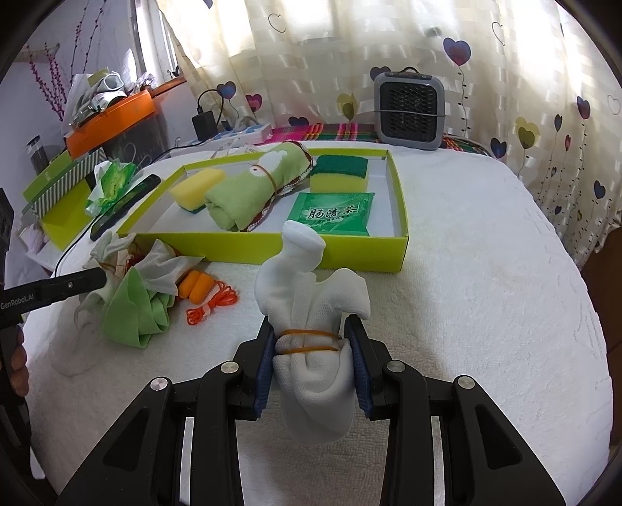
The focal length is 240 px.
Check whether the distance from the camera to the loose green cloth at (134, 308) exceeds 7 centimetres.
Yep
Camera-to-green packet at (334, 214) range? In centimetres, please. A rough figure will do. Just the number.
20
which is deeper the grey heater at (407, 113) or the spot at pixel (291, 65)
spot at pixel (291, 65)
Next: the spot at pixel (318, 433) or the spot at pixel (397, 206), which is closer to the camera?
spot at pixel (318, 433)
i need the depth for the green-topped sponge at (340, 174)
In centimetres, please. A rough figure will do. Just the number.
21
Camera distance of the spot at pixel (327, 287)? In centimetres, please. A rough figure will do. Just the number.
11
